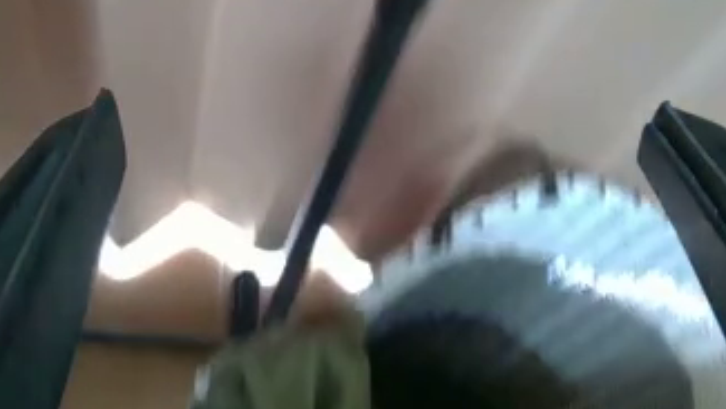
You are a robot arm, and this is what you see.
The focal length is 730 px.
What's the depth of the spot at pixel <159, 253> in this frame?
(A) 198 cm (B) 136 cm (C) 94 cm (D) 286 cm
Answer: C
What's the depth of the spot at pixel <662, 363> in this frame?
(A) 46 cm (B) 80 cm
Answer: B
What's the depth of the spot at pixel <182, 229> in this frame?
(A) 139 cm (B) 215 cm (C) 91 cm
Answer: C
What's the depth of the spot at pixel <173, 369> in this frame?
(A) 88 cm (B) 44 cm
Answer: A
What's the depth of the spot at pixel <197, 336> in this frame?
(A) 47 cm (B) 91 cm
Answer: B
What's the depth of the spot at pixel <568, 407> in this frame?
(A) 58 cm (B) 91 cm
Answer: B
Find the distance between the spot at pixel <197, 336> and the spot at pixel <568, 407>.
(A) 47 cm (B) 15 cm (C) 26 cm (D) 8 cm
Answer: A
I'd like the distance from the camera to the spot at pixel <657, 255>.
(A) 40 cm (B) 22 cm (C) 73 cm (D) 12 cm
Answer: C
